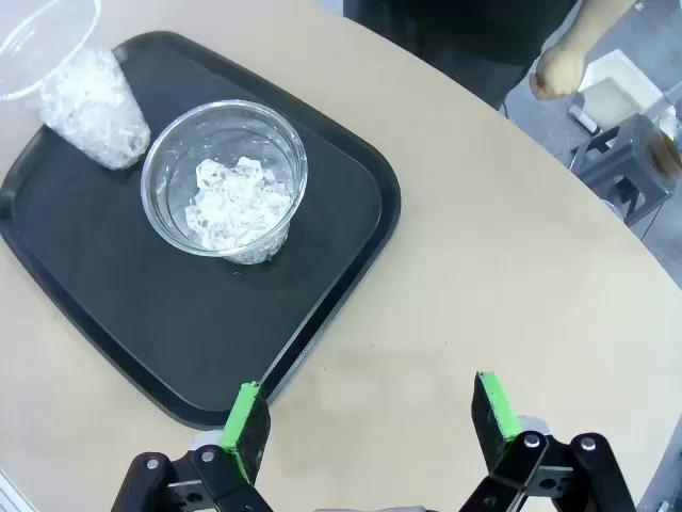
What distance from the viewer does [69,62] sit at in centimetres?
17.1

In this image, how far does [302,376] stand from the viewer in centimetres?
28.1

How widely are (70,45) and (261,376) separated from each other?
10.87 inches

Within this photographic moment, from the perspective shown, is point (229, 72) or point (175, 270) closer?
point (175, 270)

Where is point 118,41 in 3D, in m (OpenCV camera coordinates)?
(-0.258, -0.272, 0.360)

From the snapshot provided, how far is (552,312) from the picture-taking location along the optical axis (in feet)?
0.94

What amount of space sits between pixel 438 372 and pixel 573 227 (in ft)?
0.59

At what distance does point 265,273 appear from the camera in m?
0.29

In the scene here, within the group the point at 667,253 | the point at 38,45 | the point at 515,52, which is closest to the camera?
the point at 38,45

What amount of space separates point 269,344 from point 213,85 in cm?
24.4

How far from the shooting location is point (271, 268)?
295mm

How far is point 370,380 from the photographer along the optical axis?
0.916ft

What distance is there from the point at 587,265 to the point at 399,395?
0.662 ft

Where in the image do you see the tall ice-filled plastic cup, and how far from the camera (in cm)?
(67, 80), 17.9 cm

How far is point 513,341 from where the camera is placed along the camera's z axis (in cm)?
28.3

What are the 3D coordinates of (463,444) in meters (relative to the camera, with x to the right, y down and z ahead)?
(0.099, 0.135, 0.268)

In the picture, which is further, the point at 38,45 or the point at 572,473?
the point at 38,45

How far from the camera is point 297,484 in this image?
0.865ft
